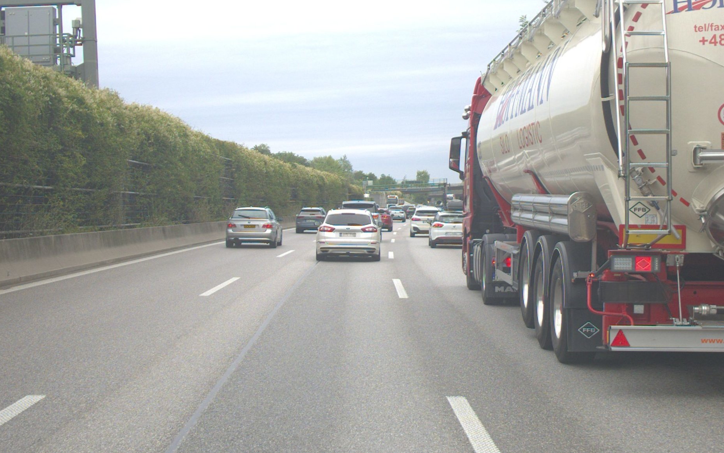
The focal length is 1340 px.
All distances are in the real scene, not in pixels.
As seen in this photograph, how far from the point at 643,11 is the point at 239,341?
6837 millimetres

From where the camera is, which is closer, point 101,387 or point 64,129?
point 101,387

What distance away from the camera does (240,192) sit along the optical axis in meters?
67.3

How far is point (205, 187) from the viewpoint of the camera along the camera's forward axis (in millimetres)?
53971

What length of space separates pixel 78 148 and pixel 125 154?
5683 mm

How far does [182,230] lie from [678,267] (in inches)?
1464

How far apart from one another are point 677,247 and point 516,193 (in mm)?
10471

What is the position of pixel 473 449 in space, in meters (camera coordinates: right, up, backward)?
(0.71, -1.41, -8.55)

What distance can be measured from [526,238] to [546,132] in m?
5.10

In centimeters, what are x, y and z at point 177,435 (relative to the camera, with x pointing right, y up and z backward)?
(-122, -137, -886)

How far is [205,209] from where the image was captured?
55.0 metres

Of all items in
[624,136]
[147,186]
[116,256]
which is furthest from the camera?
[147,186]

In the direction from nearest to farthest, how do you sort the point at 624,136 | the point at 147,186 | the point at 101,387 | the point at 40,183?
the point at 624,136, the point at 101,387, the point at 40,183, the point at 147,186

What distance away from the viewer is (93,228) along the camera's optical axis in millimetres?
33255

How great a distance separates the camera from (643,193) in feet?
34.9

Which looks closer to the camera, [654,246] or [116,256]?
[654,246]

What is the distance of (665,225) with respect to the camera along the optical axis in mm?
9578

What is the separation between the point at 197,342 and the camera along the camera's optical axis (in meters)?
15.0

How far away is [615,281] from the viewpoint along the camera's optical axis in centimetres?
1153

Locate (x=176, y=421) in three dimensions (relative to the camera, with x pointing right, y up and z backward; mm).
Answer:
(-1325, -1382, -9580)

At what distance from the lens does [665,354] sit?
9.78 meters

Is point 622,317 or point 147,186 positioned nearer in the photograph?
point 622,317

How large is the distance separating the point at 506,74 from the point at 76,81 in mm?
16388
